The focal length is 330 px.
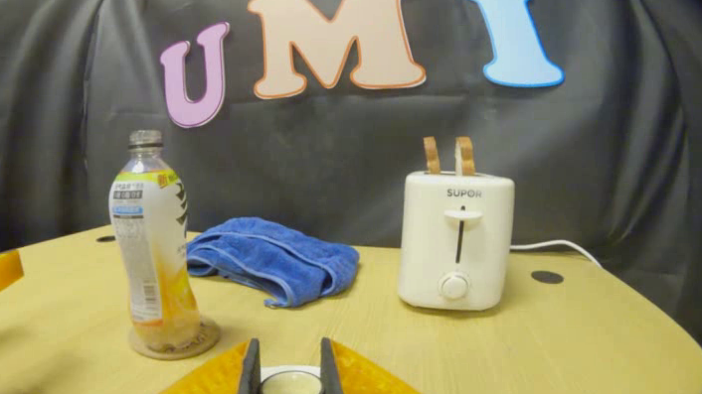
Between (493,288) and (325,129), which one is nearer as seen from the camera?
(493,288)

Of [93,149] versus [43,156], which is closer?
[43,156]

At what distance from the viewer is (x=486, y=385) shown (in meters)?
0.214

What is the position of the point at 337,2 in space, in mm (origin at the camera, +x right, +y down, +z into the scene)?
(-9, -520, 625)

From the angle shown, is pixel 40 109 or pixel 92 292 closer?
pixel 92 292

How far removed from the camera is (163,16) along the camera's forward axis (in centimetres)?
75.3

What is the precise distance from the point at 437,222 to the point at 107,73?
1.087 metres

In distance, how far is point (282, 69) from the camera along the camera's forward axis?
2.264 ft

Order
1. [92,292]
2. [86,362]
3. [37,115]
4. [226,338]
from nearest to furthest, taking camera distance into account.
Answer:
[86,362] < [226,338] < [92,292] < [37,115]

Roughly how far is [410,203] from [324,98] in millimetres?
421

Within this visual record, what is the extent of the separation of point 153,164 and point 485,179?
0.335 meters

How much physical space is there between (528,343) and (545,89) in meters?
0.549

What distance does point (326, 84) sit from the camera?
67.6cm

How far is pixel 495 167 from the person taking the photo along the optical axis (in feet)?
1.992

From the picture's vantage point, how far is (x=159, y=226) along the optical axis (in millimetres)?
209

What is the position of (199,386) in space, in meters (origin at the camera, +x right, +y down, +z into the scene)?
(-0.047, 0.072, 0.079)

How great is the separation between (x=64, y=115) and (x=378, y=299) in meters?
1.066

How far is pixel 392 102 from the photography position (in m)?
0.651

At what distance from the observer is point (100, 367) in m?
0.182

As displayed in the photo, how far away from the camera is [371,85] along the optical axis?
2.145ft

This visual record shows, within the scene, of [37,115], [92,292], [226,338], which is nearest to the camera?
[226,338]

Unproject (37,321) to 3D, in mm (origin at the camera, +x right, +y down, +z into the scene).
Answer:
(-380, 173, 220)

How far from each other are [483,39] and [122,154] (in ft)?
3.386
